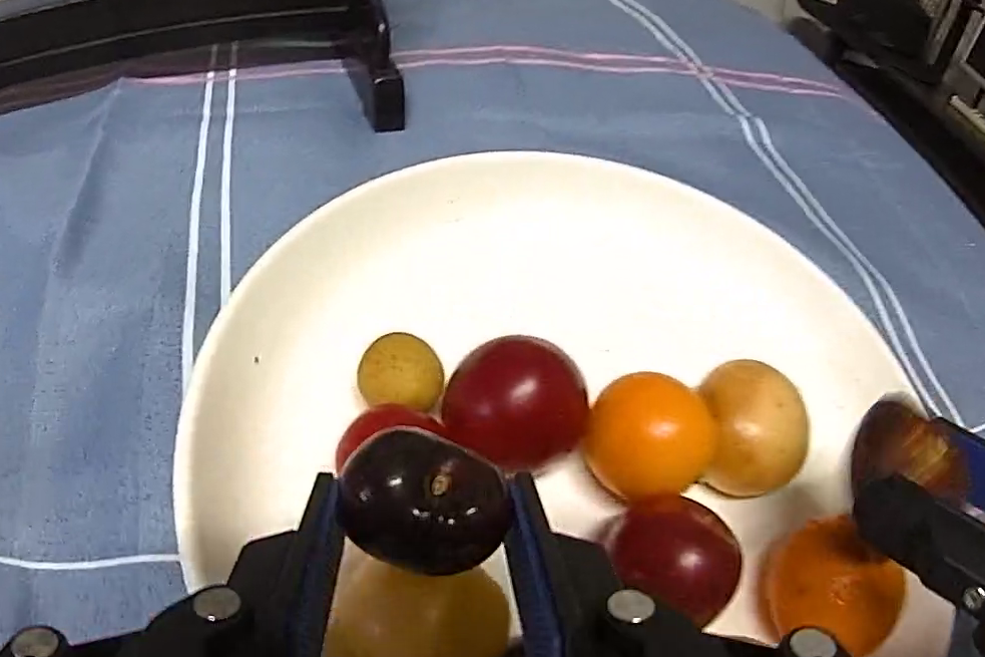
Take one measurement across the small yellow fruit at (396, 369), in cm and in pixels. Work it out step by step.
Real span ≈ 2.4 cm
Opposite edges: (358, 366), (444, 375)
Apparent span = √((444 − 358)² + (375 − 366)²) = 86 px
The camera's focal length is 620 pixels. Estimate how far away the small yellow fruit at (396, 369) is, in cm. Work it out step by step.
Distance from the camera = focal length × real span / apparent span = 620 × 2.4 / 86 = 17.3 cm
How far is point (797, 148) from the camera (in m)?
0.321
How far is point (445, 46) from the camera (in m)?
0.354
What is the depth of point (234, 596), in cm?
7.8
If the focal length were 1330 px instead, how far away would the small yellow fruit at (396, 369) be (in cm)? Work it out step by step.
Distance from the camera = focal length × real span / apparent span = 1330 × 2.4 / 86 = 37.1 cm
